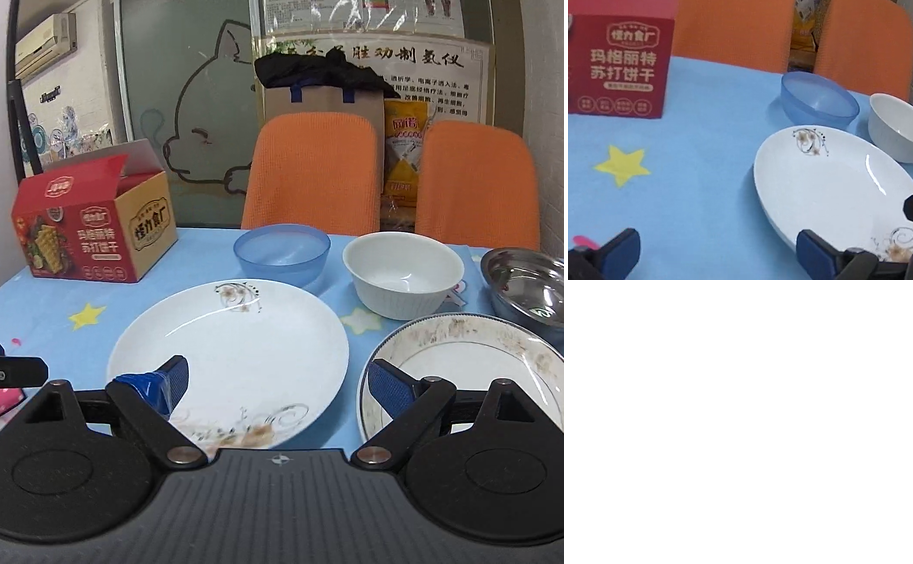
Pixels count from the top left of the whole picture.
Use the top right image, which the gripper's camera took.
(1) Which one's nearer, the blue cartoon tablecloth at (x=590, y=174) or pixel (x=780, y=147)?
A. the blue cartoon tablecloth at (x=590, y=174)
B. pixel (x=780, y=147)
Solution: A.
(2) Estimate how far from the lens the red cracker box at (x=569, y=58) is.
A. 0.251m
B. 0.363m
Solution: A.
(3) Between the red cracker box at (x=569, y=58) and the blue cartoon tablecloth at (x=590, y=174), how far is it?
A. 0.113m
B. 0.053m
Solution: A.
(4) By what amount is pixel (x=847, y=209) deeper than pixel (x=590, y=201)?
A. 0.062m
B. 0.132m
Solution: A.
